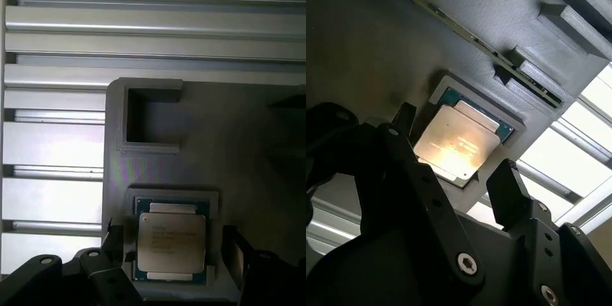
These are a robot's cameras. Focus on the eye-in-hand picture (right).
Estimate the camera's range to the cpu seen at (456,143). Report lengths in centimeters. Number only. 14.8
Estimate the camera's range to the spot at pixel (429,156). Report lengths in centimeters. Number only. 15.2
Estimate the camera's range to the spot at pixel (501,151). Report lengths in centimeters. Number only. 16.6
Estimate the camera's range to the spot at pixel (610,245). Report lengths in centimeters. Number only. 25.3
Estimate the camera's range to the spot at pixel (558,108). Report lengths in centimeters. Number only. 13.0
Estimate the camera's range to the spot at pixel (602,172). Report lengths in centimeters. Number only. 19.4
